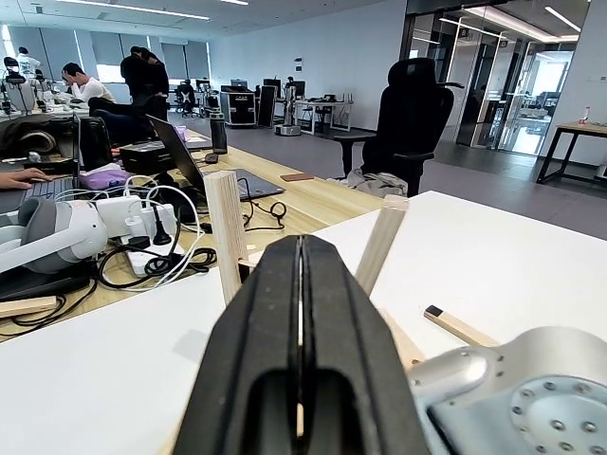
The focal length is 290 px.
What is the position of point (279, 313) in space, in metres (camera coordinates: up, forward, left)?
(-0.017, 0.064, 0.005)

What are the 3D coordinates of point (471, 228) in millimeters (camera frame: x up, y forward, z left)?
(15, 754, -446)

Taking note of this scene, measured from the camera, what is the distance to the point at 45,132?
1.336m

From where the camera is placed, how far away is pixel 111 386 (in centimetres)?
33.1

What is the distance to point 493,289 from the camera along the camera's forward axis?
521 millimetres

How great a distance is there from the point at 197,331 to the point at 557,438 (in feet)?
1.265

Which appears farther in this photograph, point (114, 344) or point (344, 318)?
point (114, 344)

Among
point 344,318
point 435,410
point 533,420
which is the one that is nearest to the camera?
point 344,318

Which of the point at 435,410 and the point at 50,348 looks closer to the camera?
the point at 435,410

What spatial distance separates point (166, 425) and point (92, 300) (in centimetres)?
28.5

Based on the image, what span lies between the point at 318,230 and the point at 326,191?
326 millimetres

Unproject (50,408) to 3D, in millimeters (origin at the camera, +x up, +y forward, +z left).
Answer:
(-186, 304, 268)

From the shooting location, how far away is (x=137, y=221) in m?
0.578

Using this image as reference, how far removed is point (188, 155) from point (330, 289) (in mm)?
823

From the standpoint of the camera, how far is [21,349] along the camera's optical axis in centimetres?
36.7

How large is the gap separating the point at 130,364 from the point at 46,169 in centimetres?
110.7

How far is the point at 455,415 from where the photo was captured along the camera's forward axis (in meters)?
0.186

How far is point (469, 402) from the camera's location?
0.178 meters

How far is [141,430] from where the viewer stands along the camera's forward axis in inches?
11.41

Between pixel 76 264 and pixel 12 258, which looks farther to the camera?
pixel 76 264

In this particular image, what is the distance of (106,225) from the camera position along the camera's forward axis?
0.578 meters

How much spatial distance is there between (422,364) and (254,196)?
2.535ft

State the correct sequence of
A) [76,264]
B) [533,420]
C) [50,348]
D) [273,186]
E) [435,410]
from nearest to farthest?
[533,420], [435,410], [50,348], [76,264], [273,186]
